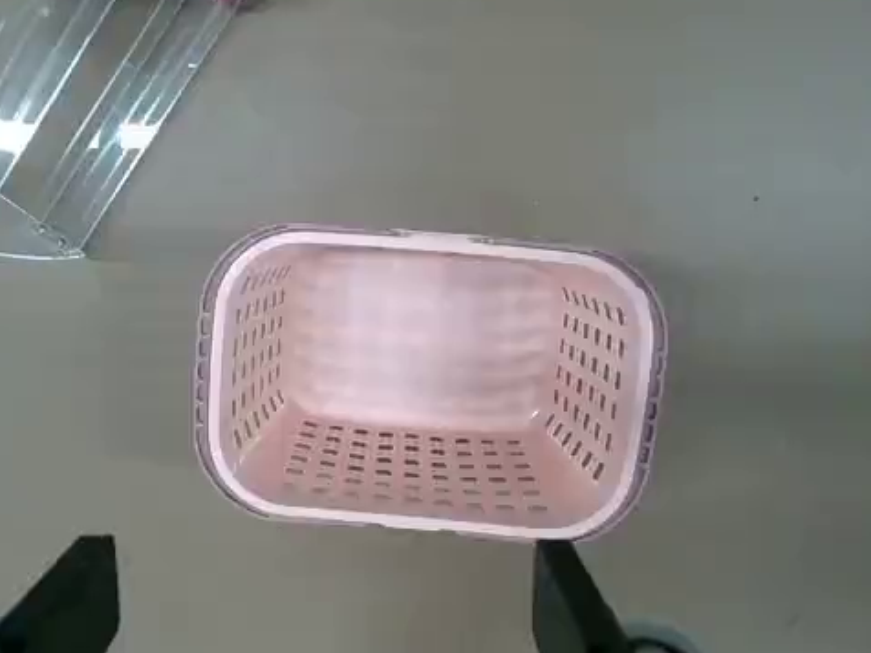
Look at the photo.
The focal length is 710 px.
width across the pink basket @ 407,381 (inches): 7.9
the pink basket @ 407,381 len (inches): 11.7
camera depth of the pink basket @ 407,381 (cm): 63.4
